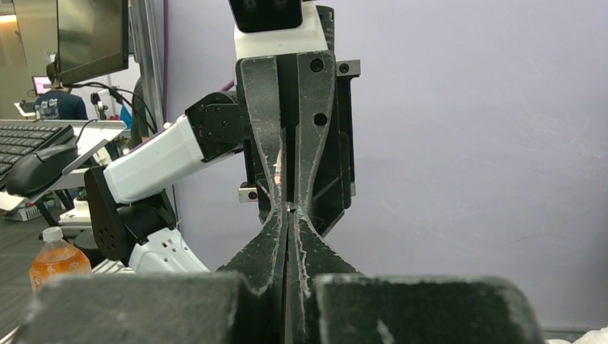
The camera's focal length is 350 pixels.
**Question:** how far away is point (605, 84) from the camera in this shot
**Answer:** roughly 595 mm

**Question:** Find the depth of point (124, 248).
**Answer:** roughly 428 mm

**Question:** How far apart, point to point, are point (606, 136) and point (124, 248)?
**Answer:** roughly 784 mm

**Question:** Report the depth value at point (543, 172).
**Answer:** roughly 639 mm

**Question:** Camera-to-point (504, 174) range?
**Answer:** roughly 646 mm

**Question:** Estimate the distance that separates point (543, 172) and point (605, 84).
**Answer:** roughly 169 mm

**Question:** how far is it point (474, 4) to point (504, 174)
**Answer:** roughly 300 mm

